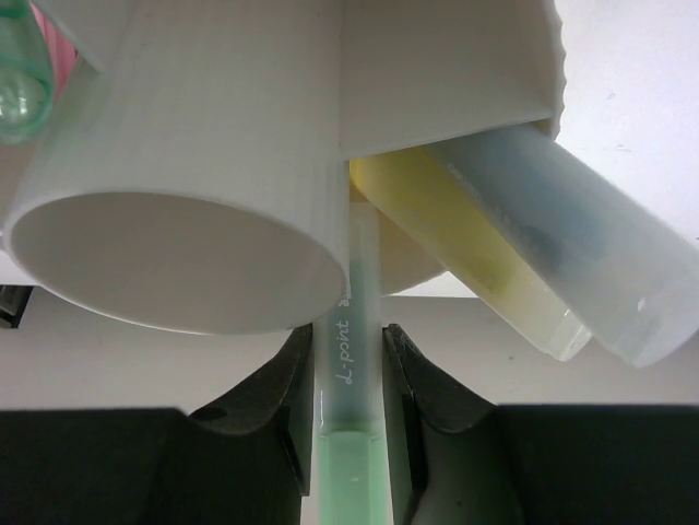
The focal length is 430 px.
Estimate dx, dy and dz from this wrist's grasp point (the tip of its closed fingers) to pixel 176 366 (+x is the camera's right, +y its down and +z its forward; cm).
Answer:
(-16.9, 7.2, 25.7)

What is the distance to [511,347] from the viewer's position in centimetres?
44.0

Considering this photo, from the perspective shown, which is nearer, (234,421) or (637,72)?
(234,421)

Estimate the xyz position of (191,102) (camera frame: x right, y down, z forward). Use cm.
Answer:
(-2.5, -2.4, 6.3)

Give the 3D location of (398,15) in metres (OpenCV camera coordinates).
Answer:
(0.008, -0.049, 0.083)

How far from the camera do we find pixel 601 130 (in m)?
0.209

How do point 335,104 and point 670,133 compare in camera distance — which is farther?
point 670,133

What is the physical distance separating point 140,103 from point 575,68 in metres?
0.179

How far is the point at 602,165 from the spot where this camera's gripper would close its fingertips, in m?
0.177

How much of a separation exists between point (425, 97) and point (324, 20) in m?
0.030

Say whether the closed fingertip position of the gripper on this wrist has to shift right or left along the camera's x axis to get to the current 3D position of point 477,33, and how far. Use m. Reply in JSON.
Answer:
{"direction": "right", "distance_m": 0.024}

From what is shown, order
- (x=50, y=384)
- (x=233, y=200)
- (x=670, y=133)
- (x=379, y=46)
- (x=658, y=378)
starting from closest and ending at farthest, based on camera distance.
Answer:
(x=233, y=200) → (x=379, y=46) → (x=670, y=133) → (x=50, y=384) → (x=658, y=378)

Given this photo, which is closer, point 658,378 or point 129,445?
point 129,445

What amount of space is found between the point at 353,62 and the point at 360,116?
1.2 centimetres

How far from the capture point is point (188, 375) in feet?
1.324

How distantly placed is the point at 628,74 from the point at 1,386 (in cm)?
52.2

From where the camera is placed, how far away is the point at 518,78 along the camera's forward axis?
0.071m

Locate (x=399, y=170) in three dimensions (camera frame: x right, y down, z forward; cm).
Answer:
(1.0, -2.4, 10.6)

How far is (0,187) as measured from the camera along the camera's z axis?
7.9cm

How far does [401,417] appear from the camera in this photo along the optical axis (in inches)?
3.23

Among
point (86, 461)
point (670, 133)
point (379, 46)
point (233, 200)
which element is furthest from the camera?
point (670, 133)

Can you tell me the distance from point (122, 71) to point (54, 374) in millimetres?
436

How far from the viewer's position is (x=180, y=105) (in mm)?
62

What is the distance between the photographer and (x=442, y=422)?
6.3 cm

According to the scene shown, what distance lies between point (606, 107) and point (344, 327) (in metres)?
0.166

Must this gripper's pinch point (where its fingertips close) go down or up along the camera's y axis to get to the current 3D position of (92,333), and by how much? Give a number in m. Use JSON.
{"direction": "down", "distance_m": 0.042}

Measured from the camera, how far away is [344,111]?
0.088 m
